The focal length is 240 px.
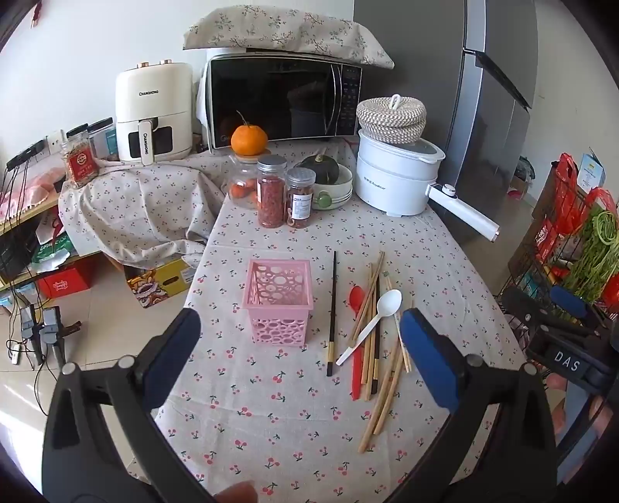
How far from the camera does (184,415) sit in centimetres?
21.2

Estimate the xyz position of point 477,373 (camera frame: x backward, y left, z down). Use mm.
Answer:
(-57, -63, 46)

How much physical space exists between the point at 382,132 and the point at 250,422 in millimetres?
565

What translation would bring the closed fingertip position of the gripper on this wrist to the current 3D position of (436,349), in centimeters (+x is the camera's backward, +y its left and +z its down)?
(5.7, -5.3, 0.6)

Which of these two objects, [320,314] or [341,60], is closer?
[320,314]

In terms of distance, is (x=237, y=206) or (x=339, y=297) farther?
(x=237, y=206)

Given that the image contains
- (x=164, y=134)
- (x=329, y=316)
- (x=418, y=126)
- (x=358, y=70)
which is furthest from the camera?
(x=358, y=70)

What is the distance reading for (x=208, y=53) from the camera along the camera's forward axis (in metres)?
0.434

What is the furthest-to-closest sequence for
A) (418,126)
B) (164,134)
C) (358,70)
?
(358,70) → (164,134) → (418,126)

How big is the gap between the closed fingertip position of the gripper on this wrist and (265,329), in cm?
17.2

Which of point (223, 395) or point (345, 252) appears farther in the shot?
point (345, 252)

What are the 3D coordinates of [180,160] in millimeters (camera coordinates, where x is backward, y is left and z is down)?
(-563, 324, -225)

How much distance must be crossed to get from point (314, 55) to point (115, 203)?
672 mm

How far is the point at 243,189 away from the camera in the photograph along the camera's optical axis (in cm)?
55.7

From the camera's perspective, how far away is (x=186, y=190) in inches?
22.81

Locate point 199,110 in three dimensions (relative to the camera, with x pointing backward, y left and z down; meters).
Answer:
(-0.536, 0.272, -0.364)

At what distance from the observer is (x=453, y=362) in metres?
0.065

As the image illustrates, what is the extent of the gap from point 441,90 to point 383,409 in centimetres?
79.7

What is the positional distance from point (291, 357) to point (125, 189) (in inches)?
22.94

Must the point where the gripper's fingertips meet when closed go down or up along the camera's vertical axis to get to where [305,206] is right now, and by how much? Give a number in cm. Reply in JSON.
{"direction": "up", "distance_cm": 11.1}

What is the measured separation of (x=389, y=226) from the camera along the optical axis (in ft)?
1.787

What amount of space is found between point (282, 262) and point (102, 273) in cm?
91.4

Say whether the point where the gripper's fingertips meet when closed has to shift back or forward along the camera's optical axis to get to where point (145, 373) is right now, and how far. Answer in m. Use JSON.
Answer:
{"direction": "back", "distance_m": 0.072}

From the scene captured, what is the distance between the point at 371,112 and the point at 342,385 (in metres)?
0.514

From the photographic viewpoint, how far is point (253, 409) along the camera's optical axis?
0.234 metres

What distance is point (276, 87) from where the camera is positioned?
20.64 inches

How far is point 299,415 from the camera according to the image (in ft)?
0.761
